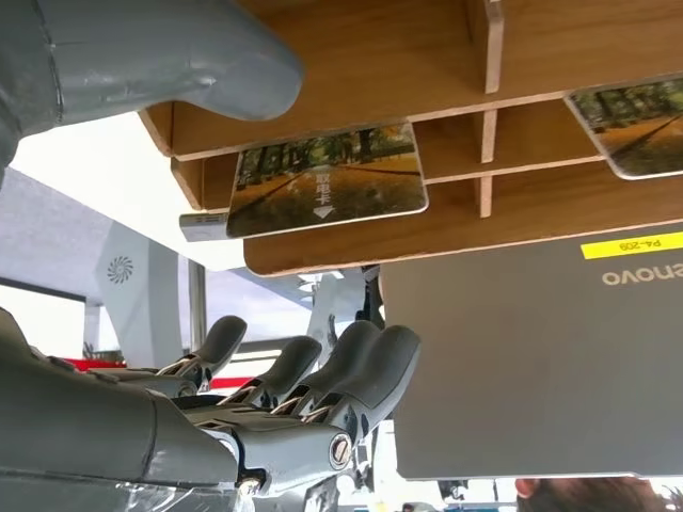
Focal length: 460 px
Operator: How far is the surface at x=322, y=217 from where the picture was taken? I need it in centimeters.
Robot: That's 11.3 centimeters.
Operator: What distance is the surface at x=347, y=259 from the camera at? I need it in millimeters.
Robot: Depth: 170 millimeters.
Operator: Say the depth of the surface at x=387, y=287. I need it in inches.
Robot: Approximately 13.1 inches.
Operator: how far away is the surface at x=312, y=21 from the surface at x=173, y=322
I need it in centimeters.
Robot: The distance is about 127.8 centimeters.
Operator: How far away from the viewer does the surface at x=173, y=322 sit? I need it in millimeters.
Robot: I'd estimate 1299 millimeters.
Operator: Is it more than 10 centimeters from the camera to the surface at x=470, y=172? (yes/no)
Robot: yes
